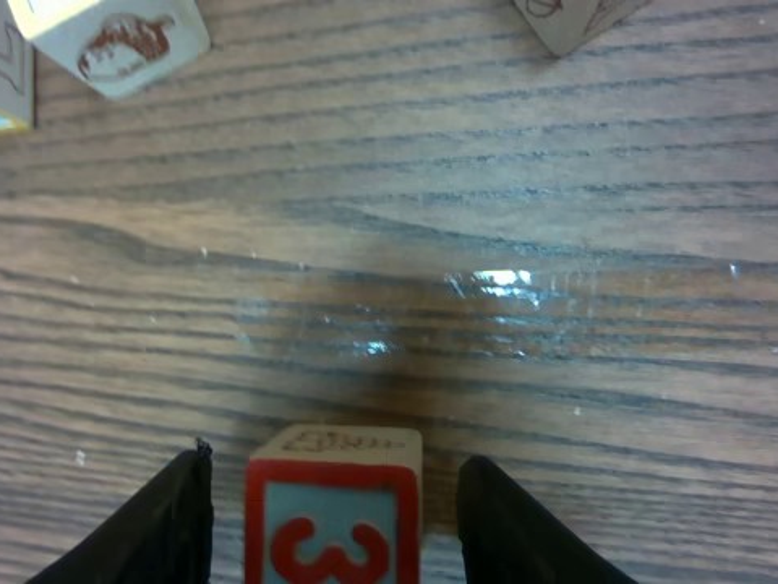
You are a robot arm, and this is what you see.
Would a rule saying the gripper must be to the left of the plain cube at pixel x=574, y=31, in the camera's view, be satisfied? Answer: yes
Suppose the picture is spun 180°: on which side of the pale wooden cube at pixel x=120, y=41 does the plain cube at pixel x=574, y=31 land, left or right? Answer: left
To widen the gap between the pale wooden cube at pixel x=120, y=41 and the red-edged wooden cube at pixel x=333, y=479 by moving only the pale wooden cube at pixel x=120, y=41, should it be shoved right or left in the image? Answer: left
